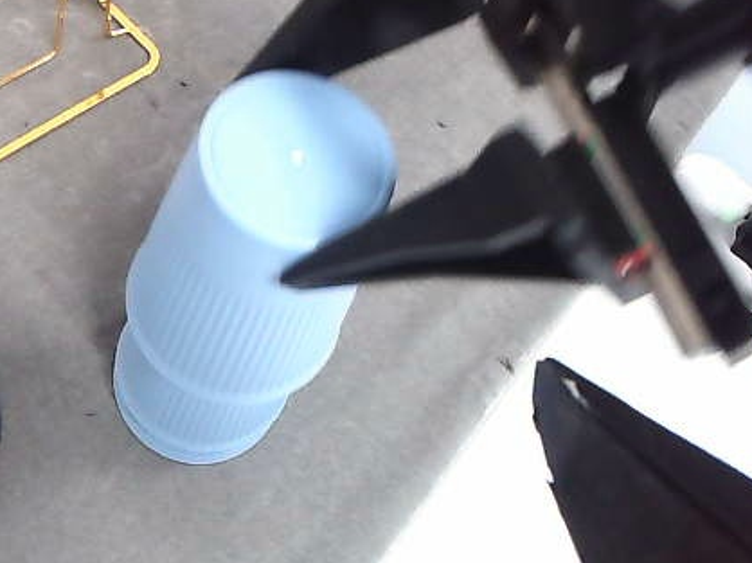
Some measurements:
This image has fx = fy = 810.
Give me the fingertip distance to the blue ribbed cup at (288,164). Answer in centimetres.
Looks like 11.1 cm.
